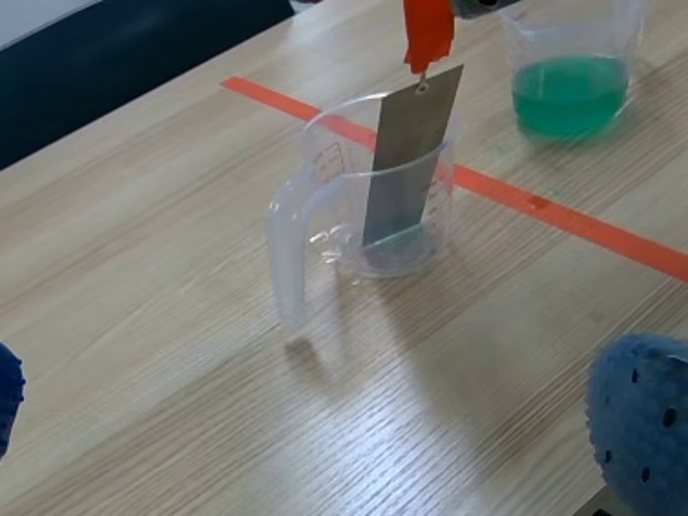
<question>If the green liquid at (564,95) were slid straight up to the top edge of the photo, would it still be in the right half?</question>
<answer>yes</answer>
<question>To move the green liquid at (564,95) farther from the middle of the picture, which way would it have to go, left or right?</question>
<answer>right</answer>
